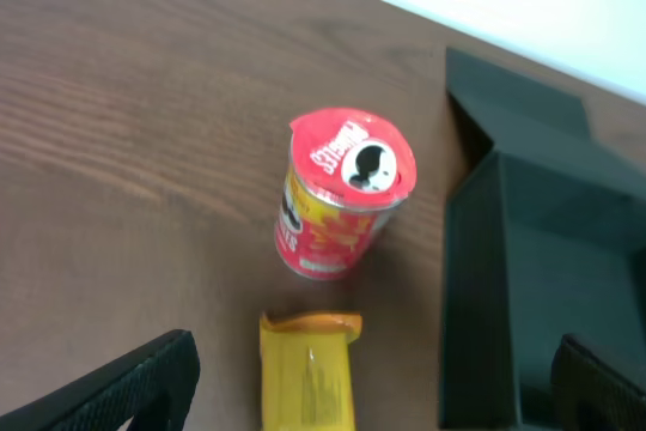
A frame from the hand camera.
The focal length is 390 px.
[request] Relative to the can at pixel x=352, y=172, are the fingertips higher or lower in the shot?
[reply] lower
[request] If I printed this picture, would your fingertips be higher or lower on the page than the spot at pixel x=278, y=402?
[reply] higher
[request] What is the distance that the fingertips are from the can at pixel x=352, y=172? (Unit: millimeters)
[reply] 125
